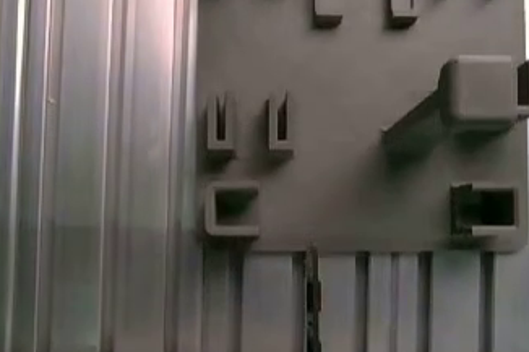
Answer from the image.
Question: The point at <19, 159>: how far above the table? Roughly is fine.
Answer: 0 cm

